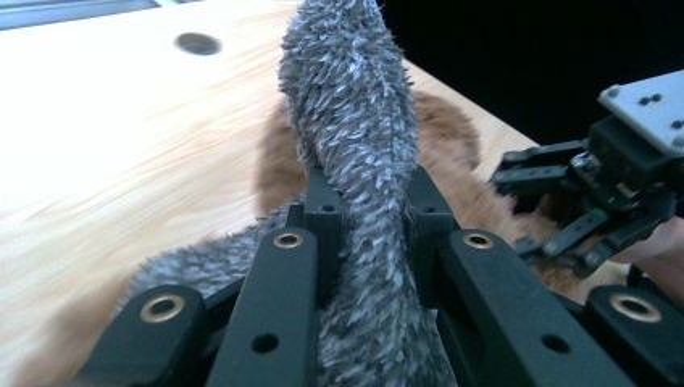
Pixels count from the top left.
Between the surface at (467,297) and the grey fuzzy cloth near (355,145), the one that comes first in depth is the surface at (467,297).
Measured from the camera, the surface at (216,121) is 12.9 inches away.
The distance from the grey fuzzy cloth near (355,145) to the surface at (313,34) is 1.6 inches.
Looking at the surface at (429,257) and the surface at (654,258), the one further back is the surface at (654,258).
